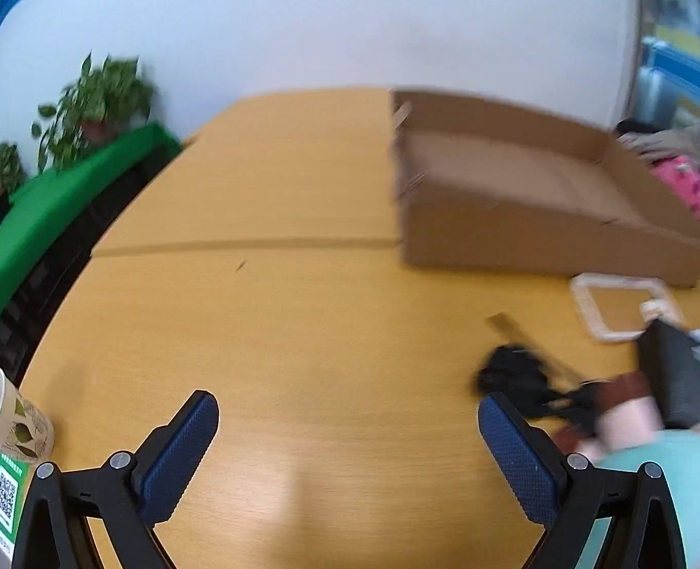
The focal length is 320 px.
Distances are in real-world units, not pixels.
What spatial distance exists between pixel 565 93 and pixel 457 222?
1043 millimetres

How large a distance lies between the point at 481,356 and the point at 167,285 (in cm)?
28.3

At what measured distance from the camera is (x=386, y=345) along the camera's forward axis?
215mm

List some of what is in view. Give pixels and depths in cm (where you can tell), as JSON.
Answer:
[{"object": "white phone case", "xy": [619, 307], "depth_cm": 22.3}, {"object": "shallow open cardboard box", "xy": [532, 195]}, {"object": "teal plush doll", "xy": [670, 481]}, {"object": "paper cup", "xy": [5, 425]}, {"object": "green barrier", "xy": [21, 235]}, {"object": "black box", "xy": [680, 373]}]

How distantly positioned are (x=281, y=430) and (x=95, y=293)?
0.276m

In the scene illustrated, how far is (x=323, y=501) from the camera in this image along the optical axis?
0.145 meters

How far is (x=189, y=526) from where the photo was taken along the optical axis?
0.418 ft

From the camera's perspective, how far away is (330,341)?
22.0 centimetres

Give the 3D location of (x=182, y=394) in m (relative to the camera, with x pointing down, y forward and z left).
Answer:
(0.077, 0.191, 0.120)

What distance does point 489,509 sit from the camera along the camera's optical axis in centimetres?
13.2

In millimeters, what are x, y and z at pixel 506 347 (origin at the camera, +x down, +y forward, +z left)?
(43, 197, -109)

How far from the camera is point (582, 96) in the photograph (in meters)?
0.724

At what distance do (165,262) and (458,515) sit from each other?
1.114 feet

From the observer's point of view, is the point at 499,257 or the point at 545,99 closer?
the point at 499,257

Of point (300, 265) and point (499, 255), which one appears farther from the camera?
point (300, 265)

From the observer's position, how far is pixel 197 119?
90.9 cm

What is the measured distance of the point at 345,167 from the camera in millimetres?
408

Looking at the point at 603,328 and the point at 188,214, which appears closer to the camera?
the point at 603,328
